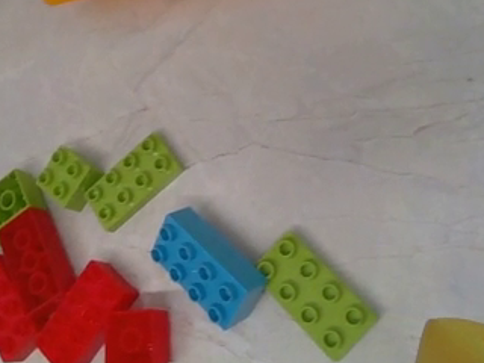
If the arm carries something sideways from the blue brick at [221, 280] to the lime green brick at [17, 192], which direction does it move across the picture, left or right?
(1) right (2) left
-> 2
Asked which side of the blue brick at [221, 280] the lime green brick at [17, 192] is on, which answer would be the truth, left or right?
(1) left (2) right
-> 1
